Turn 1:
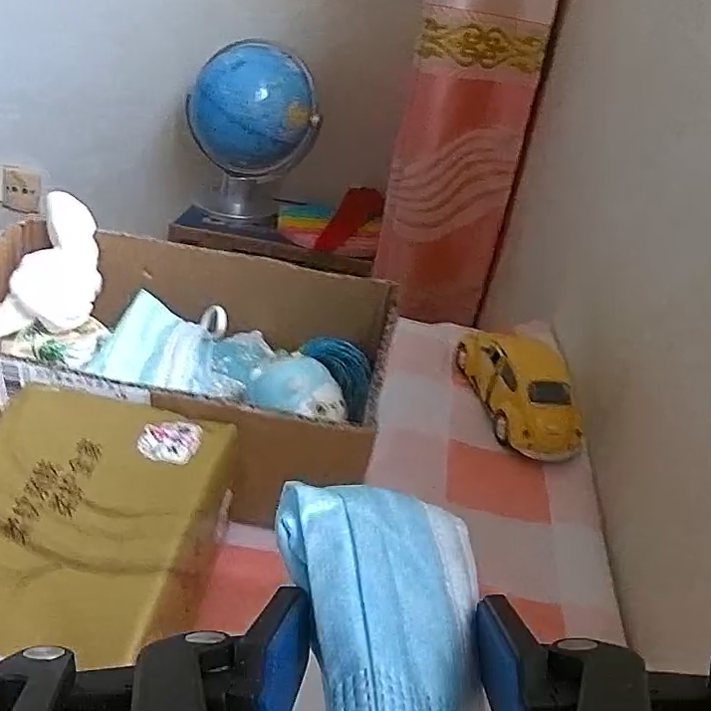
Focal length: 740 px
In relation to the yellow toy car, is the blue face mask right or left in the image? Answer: left
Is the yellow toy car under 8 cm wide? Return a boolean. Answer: true
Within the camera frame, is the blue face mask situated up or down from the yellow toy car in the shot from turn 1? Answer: down
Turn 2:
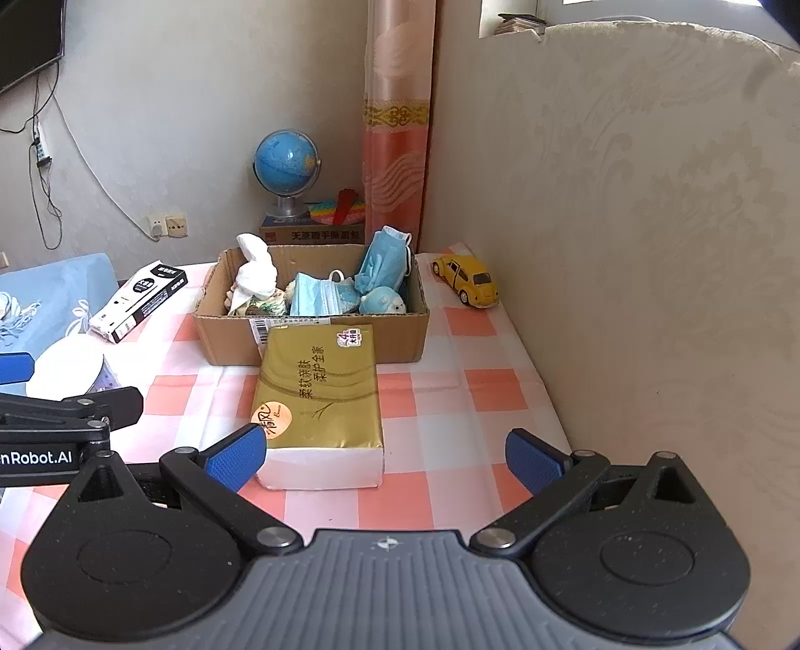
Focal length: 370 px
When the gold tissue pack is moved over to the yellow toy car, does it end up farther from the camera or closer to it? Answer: farther
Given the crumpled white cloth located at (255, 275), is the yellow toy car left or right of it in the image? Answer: right
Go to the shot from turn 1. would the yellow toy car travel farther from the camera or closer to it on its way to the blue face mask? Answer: closer
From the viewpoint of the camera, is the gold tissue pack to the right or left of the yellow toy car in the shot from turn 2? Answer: left
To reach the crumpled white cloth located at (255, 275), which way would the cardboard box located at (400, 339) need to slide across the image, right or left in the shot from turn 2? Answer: left
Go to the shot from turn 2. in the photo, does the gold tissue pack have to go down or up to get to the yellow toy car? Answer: up
